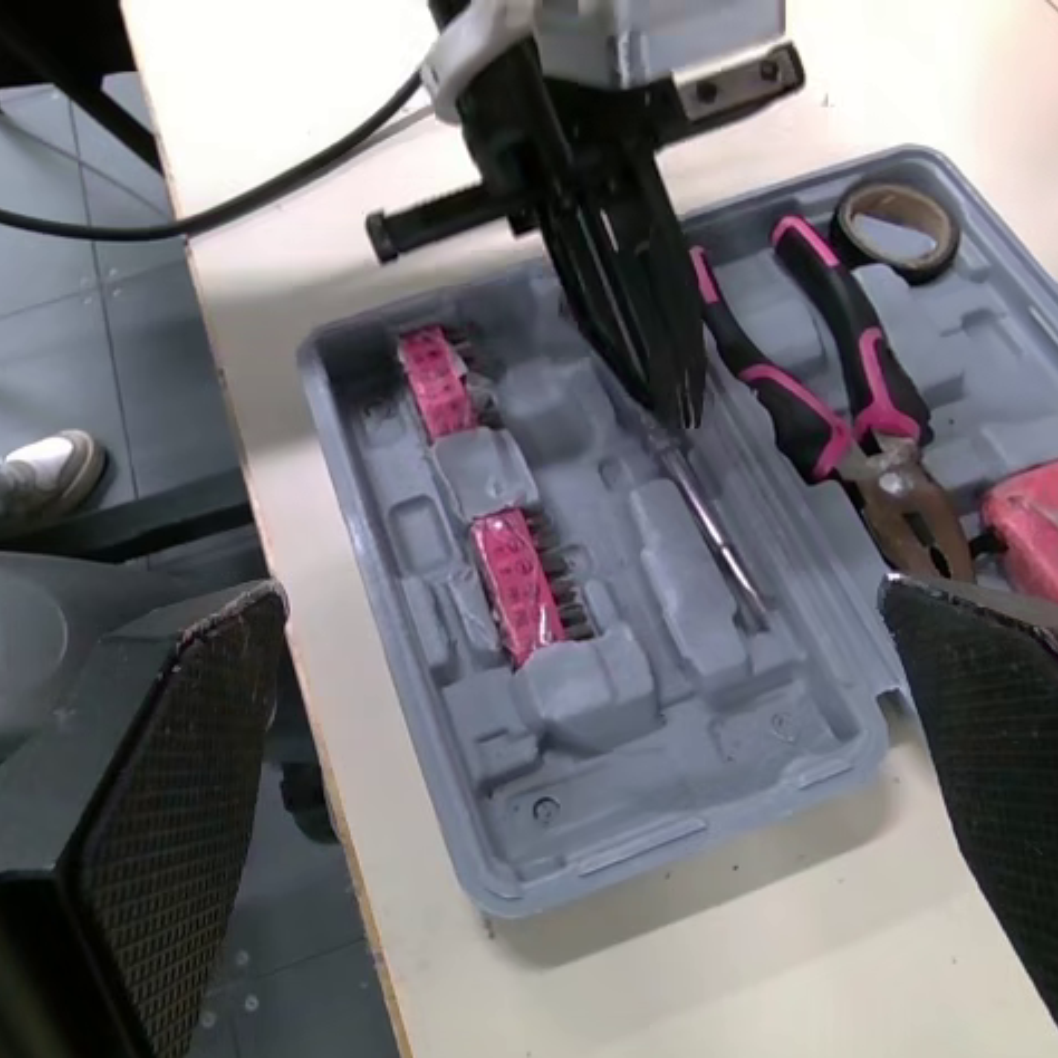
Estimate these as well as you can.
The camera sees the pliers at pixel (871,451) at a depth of 274 mm.
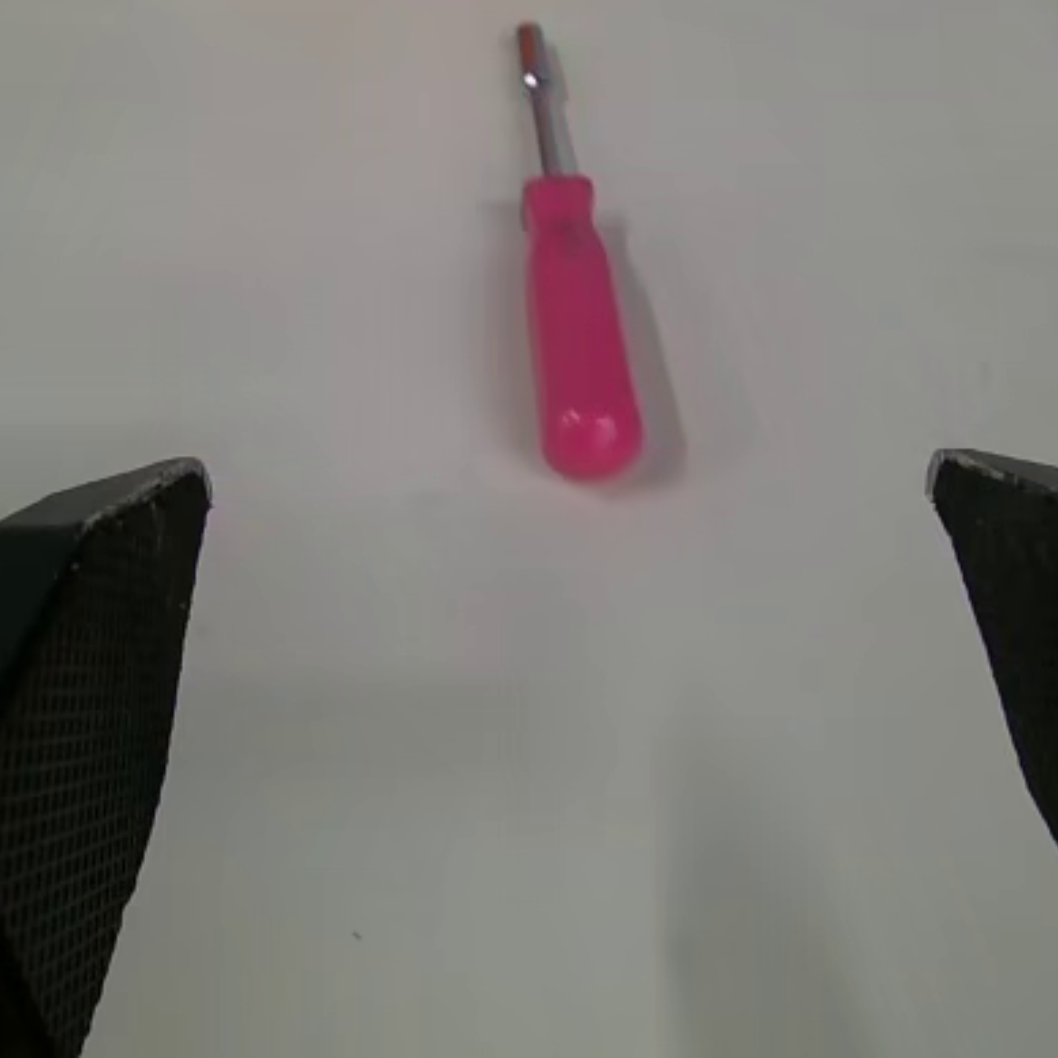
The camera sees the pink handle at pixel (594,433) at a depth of 203 mm.
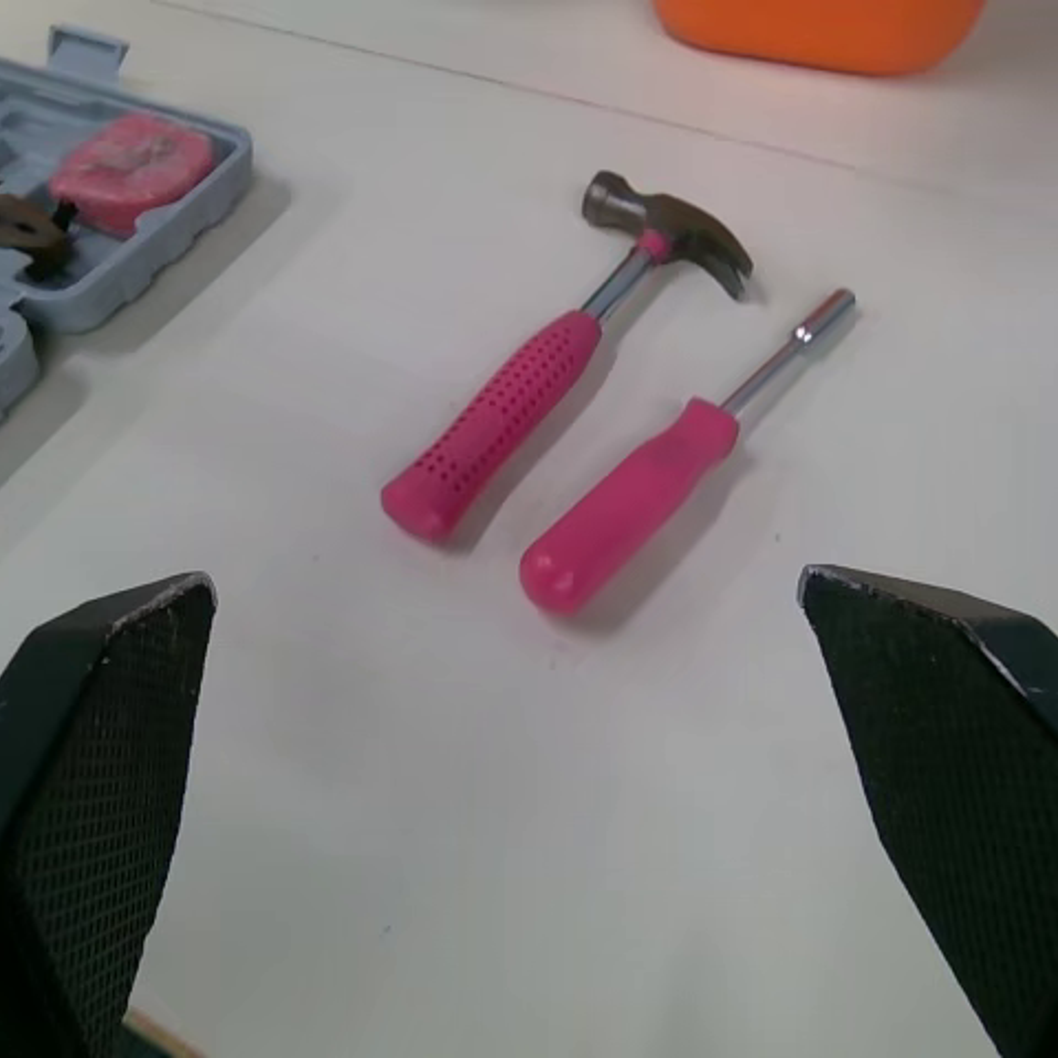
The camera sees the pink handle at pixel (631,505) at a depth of 236 mm.
